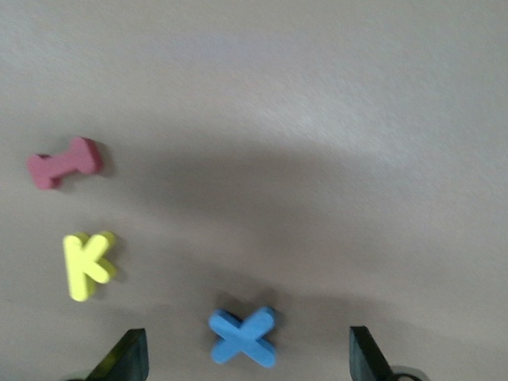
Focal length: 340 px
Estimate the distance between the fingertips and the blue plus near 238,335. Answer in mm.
5 millimetres
